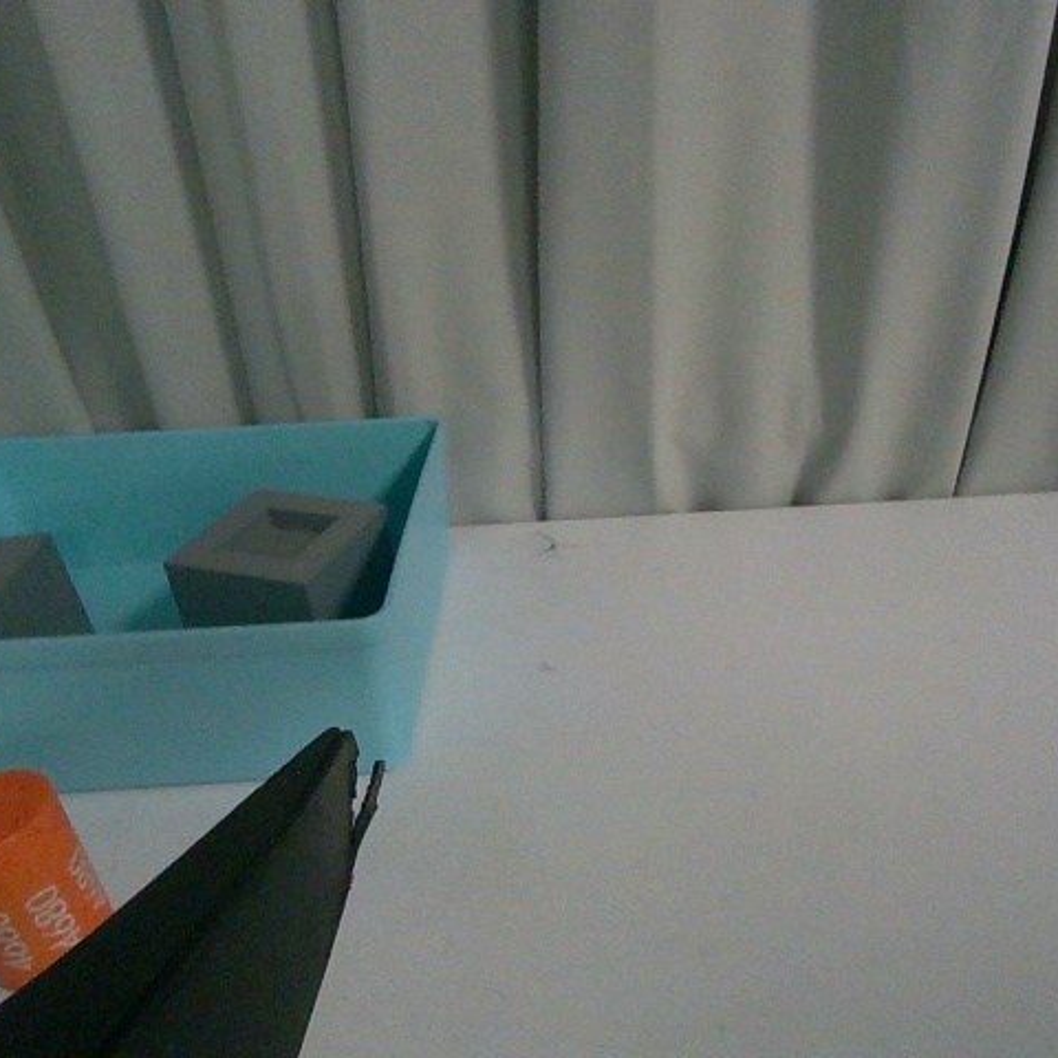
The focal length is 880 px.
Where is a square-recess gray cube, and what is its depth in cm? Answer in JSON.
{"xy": [287, 556], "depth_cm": 49.5}
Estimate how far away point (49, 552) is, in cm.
51.3
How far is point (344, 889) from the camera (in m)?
0.097
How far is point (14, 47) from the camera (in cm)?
49.9
